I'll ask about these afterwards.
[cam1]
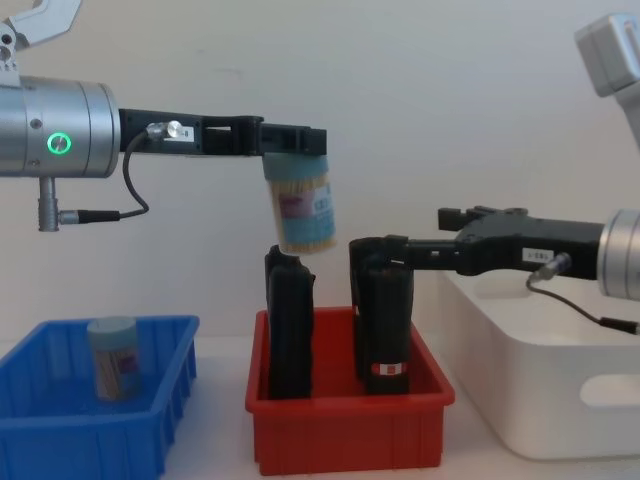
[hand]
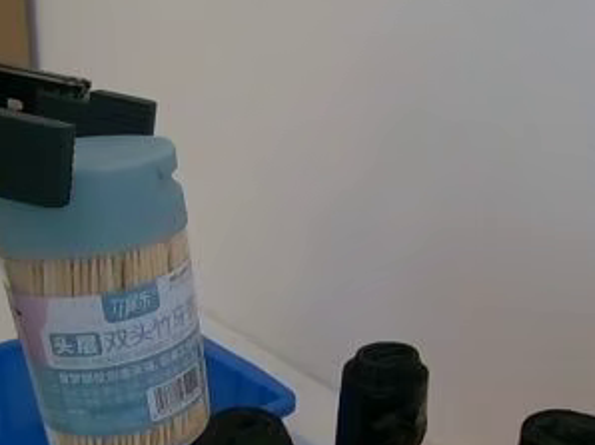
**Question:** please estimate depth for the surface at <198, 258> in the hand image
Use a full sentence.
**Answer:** Measured from the camera, the surface at <198, 258> in the hand image is 29.2 in away.

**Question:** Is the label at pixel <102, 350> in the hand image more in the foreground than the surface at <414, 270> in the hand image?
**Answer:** yes

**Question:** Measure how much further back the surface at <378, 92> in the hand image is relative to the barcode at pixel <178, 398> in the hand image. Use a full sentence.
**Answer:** The depth of the surface at <378, 92> in the hand image exceeds that of the barcode at pixel <178, 398> in the hand image by 13.1 in.

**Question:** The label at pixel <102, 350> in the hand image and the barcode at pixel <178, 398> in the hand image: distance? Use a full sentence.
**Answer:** The segment joining the label at pixel <102, 350> in the hand image and the barcode at pixel <178, 398> in the hand image has a length of 1.1 in.

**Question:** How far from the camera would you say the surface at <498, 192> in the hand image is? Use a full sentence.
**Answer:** The surface at <498, 192> in the hand image sits 19.3 in from the camera.

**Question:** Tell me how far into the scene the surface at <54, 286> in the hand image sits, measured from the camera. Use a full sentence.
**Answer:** From the look of it, the surface at <54, 286> in the hand image is 7.6 in from the camera.

